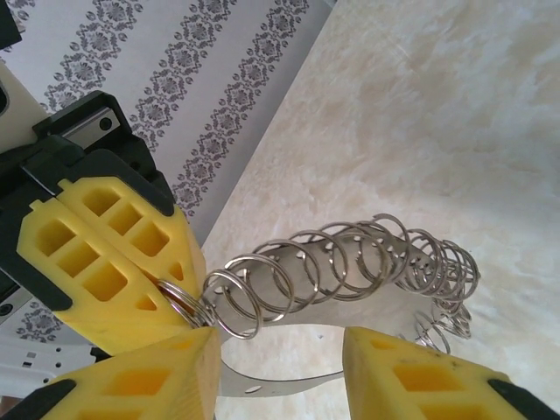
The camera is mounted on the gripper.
Report the point-to-point distance between pixel (70,205) and pixel (215,223). Answer in m. Return JSON. Answer: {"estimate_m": 0.61}
Measure how far pixel (261,20) and pixel (522,46) are from each other. Answer in m. Return JSON. Answer: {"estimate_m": 0.55}
From the camera's point of view, is pixel (215,223) or pixel (42,222) farther away? Return JSON. Answer: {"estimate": "pixel (215,223)"}
